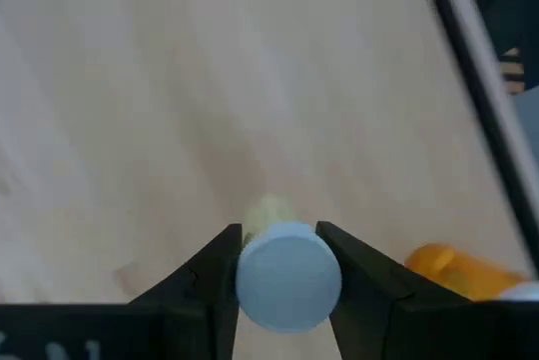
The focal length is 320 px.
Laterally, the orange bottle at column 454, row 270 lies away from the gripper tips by 3.9 in right.
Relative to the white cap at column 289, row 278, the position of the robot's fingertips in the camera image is higher.
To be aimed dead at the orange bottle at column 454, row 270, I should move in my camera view down.
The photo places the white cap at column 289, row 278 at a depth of 3.1 in.
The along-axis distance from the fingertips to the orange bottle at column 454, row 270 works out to 1.8 in.
